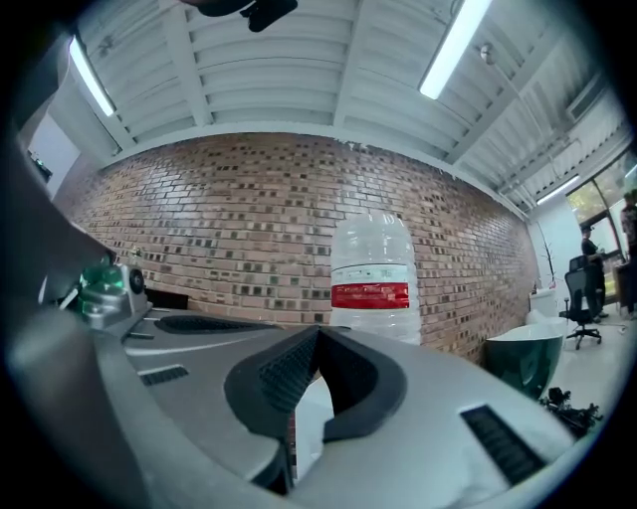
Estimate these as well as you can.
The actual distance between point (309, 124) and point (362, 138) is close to 54 centimeters.
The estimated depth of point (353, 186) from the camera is 101 centimeters.
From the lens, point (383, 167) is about 114 centimeters away.
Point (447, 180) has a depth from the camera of 128 centimeters.
